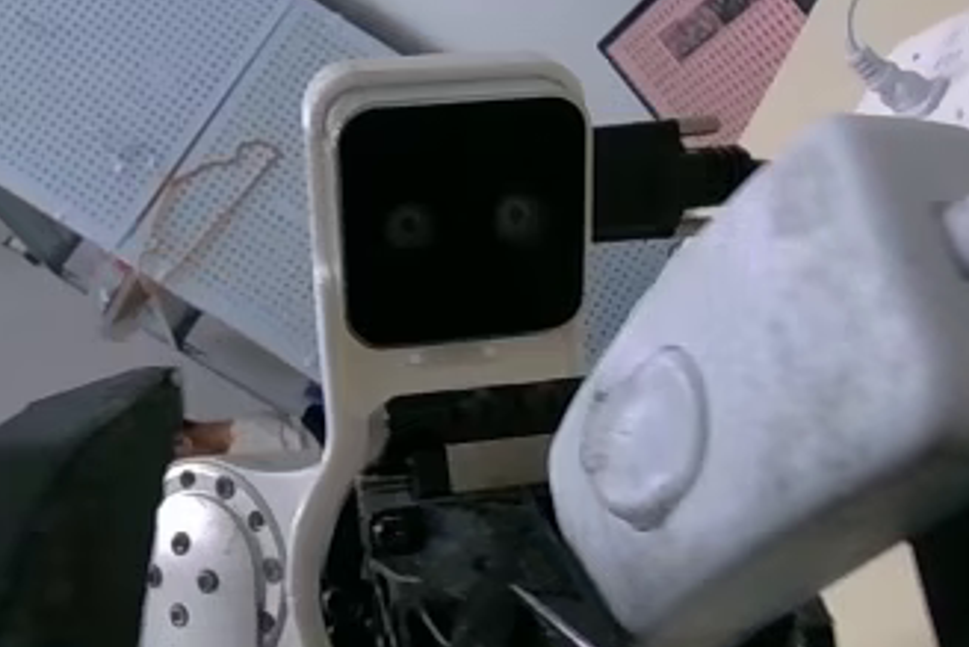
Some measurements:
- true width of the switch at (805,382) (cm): 2.4
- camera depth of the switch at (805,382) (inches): 2.8
